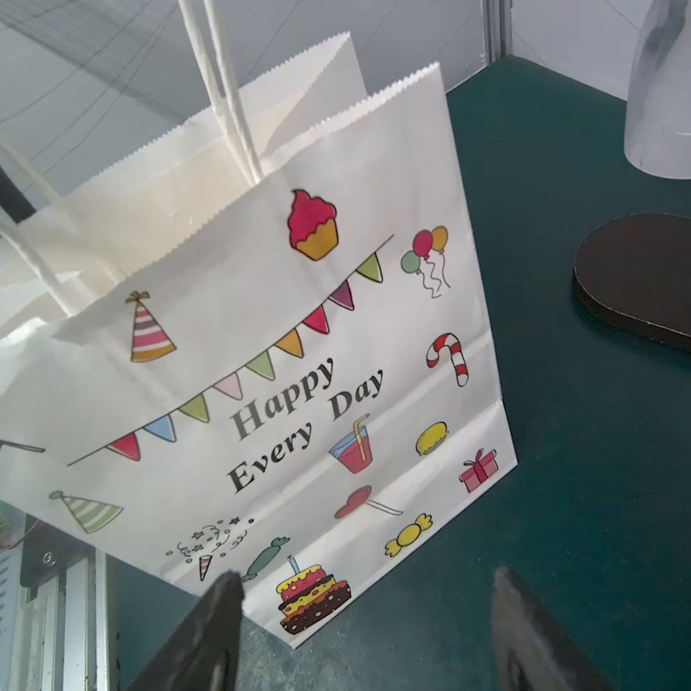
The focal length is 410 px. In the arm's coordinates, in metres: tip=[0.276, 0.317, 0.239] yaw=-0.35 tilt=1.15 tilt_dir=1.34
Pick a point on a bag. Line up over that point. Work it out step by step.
Bag: pixel (265, 384)
Where the gripper would land: (451, 671)
Gap right in the picture ≈ -0.051 m
Gap up in the picture ≈ 0.086 m
Picture right, in the arm's axes = (cos(yaw), sin(yaw)) = (cos(-0.35), sin(-0.35)) = (0.939, -0.343)
Picture up, in the arm's axes = (-sin(yaw), cos(yaw)) = (0.343, 0.939)
Move = gap right × picture right + gap up × picture up = -0.051 × (0.939, -0.343) + 0.086 × (0.343, 0.939) = (-0.018, 0.098) m
New position = tip + move = (0.276, 0.317) + (-0.018, 0.098) = (0.258, 0.415) m
Length of the move = √((-0.018)² + 0.098²) = 0.100 m
Already lined up (within 0.02 m)? 0.100 ≥ 0.02, so no
